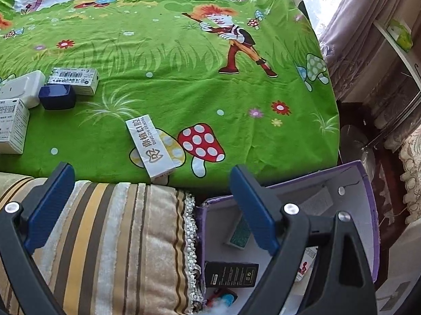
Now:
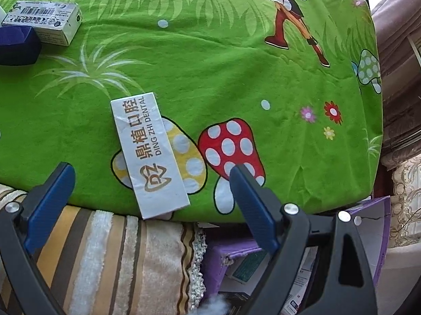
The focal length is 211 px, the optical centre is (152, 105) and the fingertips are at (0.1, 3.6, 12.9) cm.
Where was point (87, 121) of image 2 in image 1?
[112, 135]
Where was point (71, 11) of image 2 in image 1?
[93, 73]
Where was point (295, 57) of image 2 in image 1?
[244, 77]
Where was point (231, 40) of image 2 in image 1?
[194, 76]
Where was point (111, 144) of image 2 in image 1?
[128, 145]
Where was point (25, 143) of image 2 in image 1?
[75, 152]
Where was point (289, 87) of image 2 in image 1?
[239, 98]
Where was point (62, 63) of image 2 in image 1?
[91, 105]
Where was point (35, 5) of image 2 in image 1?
[68, 71]
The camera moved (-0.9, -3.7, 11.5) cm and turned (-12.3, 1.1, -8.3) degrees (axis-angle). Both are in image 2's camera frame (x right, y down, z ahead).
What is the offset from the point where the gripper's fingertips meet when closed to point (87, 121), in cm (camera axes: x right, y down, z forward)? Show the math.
In image 1: (112, 135)
Lens distortion: small
Corrected for the turn = (112, 135) rotated by (12.3, -1.1, 8.3) degrees = (107, 83)
Shift in y = 83 - 121 = -38 px
Pixels from centre = 83 - 105 = -22 px
Depth = (focal length × move down - pixels from centre × move ahead) / shift = (211 × (-3.7) - (-22) × 11.5) / (-38) = (-780.7 - (-253)) / (-38) = -527.7 / (-38) = 13.9 cm
Right of the camera ≈ -4.5 cm
Down from the camera ≈ 1.1 cm
From the fingertips = (right, down, depth) - fingertips = (-4.5, 1.1, 13.9) - (0.1, 3.6, 12.9) = (-4.6, -2.5, 1.0) cm
Would closing now pinch that exact spot? no
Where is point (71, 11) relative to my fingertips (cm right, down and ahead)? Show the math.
In image 1: (93, 73)
Lens distortion: too large to triangulate
Depth ≈ 15.8 cm
Right of the camera ≈ -7.0 cm
Down from the camera ≈ -8.1 cm
From the fingertips = (right, down, depth) - fingertips = (-7.0, -8.1, 15.8) - (0.1, 3.6, 12.9) = (-7.1, -11.7, 2.9) cm
Would closing now pinch that exact spot? no
